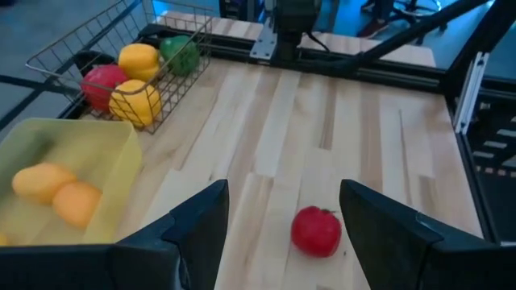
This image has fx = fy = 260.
What's the camera's distance to the tomato at (316, 230), in centimetres? Reply in plain English.

Depth: 31.8 centimeters.

Find the true width of the tomato at (316, 230). In centimetres, please. Reply in plain English.

Approximately 6.0 centimeters.

